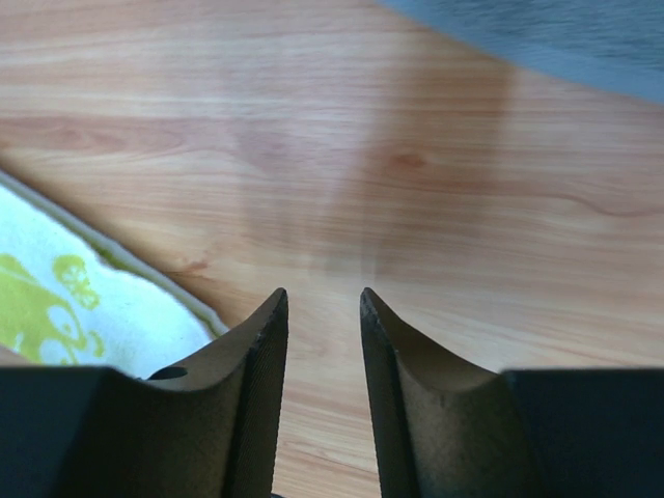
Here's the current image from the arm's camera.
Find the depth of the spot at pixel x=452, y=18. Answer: 96 millimeters
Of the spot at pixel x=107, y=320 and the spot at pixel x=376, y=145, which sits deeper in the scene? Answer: the spot at pixel x=107, y=320
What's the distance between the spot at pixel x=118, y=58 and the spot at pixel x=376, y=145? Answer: 93 millimeters
